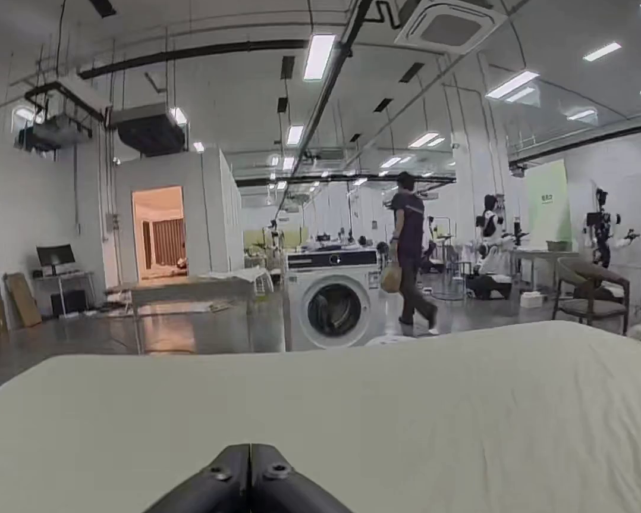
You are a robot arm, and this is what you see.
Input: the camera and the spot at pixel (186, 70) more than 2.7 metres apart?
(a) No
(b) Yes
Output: b
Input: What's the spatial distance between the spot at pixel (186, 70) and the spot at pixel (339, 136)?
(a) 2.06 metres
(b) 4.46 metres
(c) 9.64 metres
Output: b
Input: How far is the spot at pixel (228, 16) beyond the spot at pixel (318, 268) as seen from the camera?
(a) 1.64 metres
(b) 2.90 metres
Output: b
